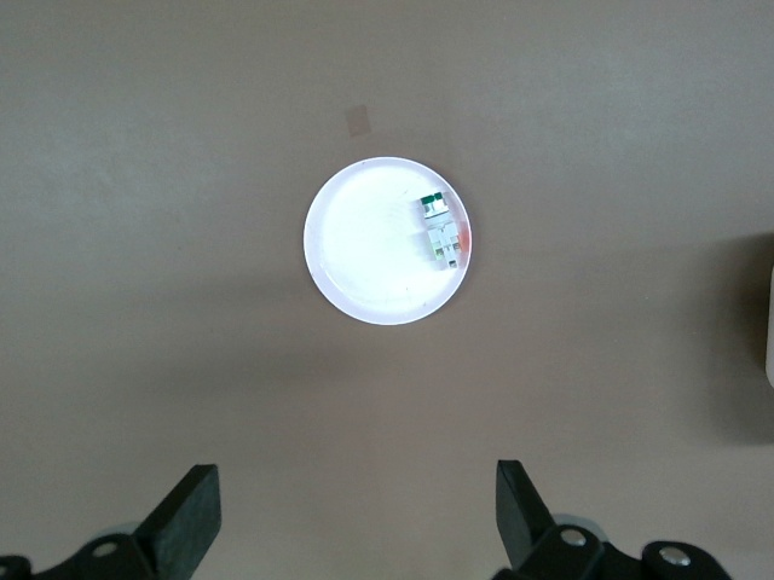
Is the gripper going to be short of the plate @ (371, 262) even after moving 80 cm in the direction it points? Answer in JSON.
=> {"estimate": false}
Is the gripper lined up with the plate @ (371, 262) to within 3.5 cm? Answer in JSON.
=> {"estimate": false}
